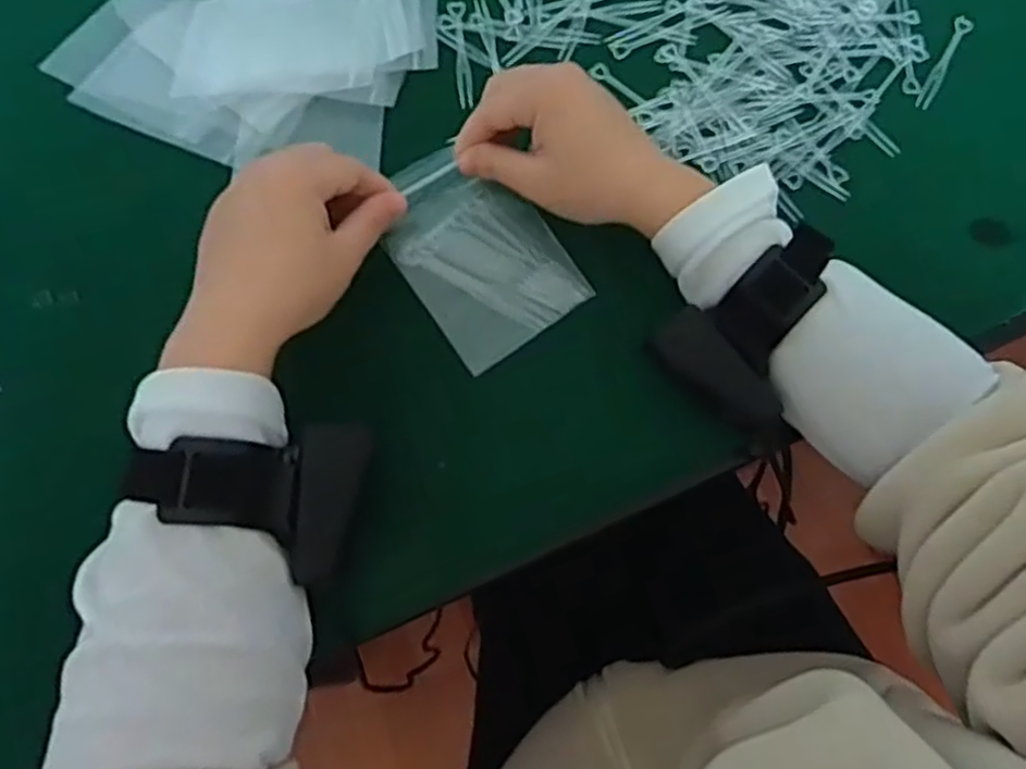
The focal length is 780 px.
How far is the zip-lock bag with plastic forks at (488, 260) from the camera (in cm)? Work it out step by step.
Edge pixels: (414, 162), (536, 336)
Actual size ≈ 11.6 cm
Size in pixels = √((536 − 414)² + (336 − 162)²) = 213 px
Distance = focal length × actual size ÷ size in pixels = 780 × 11.6 ÷ 213 = 42.5 cm
